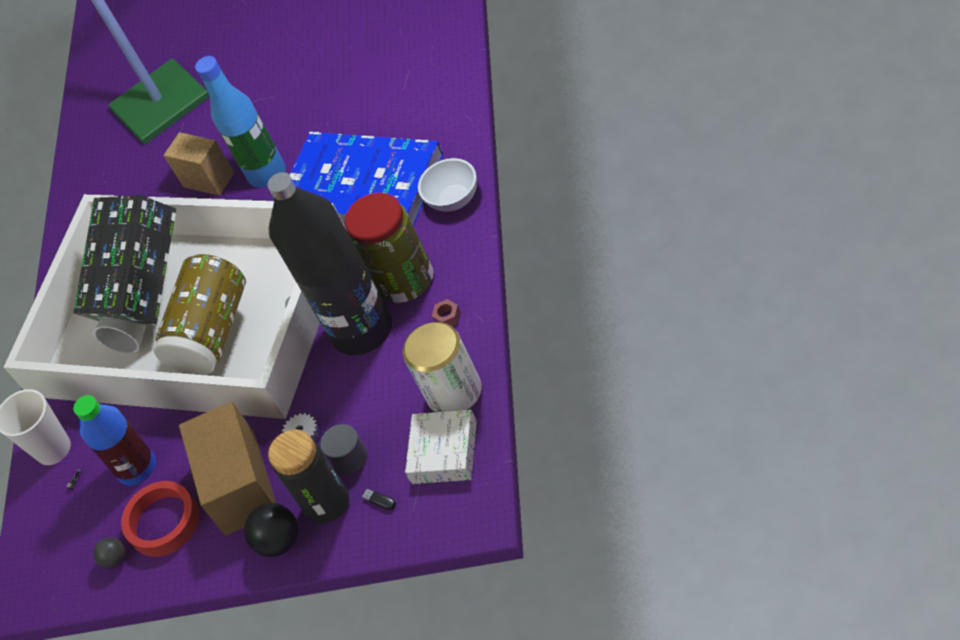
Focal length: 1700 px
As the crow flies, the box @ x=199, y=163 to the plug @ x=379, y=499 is 0.63 m.
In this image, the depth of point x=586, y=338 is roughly 3.30 m.
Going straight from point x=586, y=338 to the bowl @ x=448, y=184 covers 0.98 m.
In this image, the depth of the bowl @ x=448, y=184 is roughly 2.39 m.
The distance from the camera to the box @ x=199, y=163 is 2.45 m.
